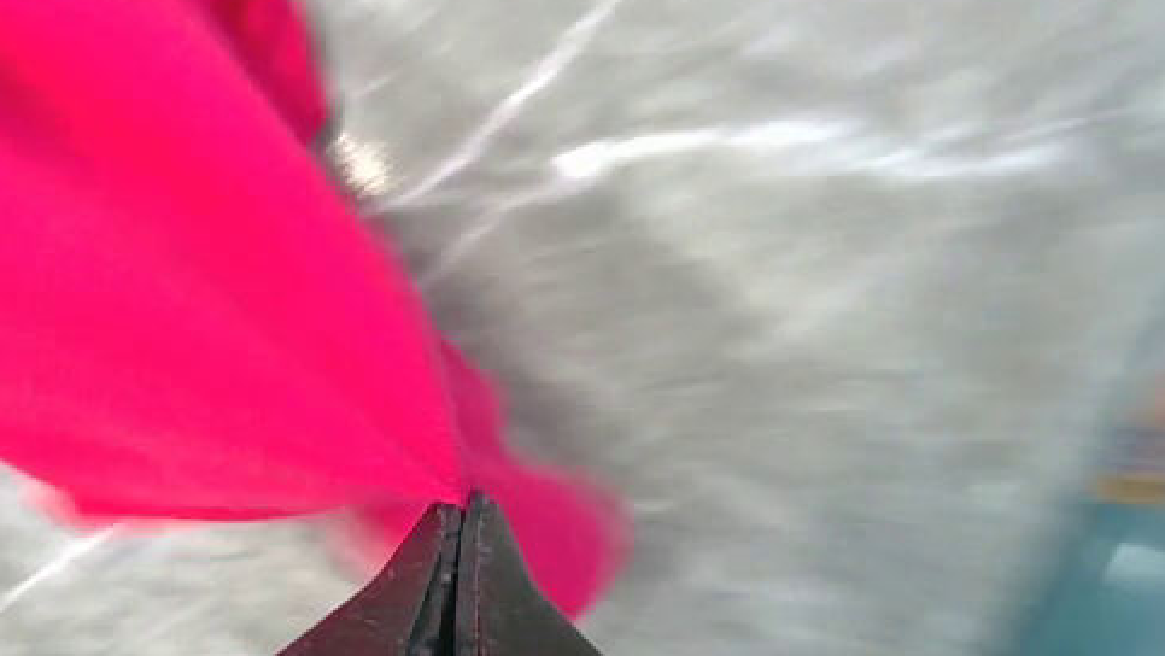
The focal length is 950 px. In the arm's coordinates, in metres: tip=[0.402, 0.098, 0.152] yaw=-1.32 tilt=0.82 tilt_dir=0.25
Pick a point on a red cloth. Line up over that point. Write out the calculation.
Red cloth: at (15, 95)
Spot straight below the gripper: (489, 441)
Error right in the image ≈ -0.134 m
Error up in the image ≈ 0.099 m
Image right, in the arm's axes = (cos(yaw), sin(yaw)) = (cos(-1.32), sin(-1.32)) = (0.248, -0.969)
Image up, in the arm's axes = (-sin(yaw), cos(yaw)) = (0.969, 0.248)
Move = error right · image right + error up · image up = -0.134 · (0.248, -0.969) + 0.099 · (0.969, 0.248) = (0.063, 0.154) m
New position = tip + move = (0.402, 0.098) + (0.063, 0.154) = (0.465, 0.252) m
Length of the move = √(0.063² + 0.154²) = 0.166 m
Already lined up (within 0.02 m)? 0.166 ≥ 0.02, so no
